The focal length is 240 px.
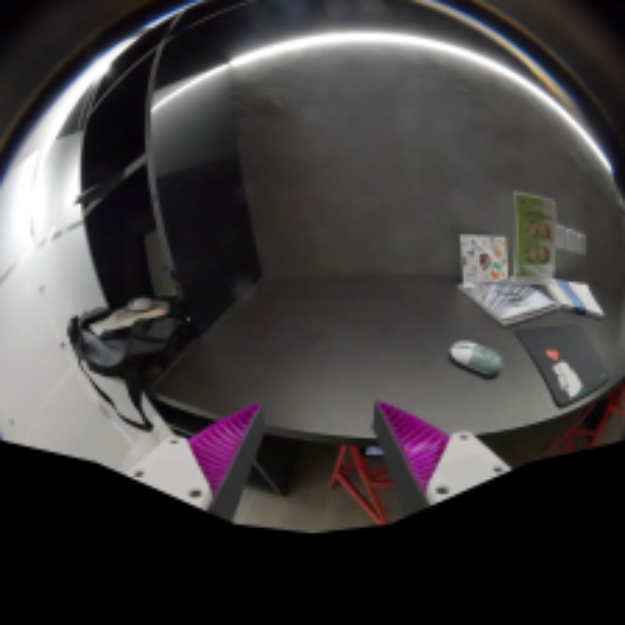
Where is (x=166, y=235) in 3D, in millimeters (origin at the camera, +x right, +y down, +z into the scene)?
(-334, -173, 463)

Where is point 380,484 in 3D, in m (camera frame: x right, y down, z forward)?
(0.148, 0.376, 0.418)

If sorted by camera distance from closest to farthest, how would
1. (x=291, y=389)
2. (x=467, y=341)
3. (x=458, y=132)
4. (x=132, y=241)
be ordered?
(x=291, y=389), (x=467, y=341), (x=458, y=132), (x=132, y=241)

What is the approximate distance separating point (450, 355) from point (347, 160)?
0.623 meters

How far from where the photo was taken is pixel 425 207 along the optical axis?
2.151 feet

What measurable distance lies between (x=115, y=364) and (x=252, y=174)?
718 millimetres

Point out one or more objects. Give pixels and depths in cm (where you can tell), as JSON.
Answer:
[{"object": "black backpack", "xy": [129, 333], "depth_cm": 41.9}, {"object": "mouse", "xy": [478, 358], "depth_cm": 34.5}, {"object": "dark table", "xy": [308, 336], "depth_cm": 52.7}, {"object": "box", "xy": [531, 224]}]

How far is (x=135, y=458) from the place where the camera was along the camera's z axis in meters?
0.733

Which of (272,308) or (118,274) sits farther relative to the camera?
(118,274)

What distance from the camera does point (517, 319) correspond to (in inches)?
16.93

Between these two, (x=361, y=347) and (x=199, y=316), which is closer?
(x=361, y=347)

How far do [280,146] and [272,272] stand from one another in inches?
18.17

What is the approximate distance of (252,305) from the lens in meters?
0.708

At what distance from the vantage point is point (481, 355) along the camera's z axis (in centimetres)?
34.4

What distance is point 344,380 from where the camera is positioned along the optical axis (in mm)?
393

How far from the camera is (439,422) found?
11.14 inches

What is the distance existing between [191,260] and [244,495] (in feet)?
4.103

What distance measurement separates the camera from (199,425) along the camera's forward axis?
0.959m
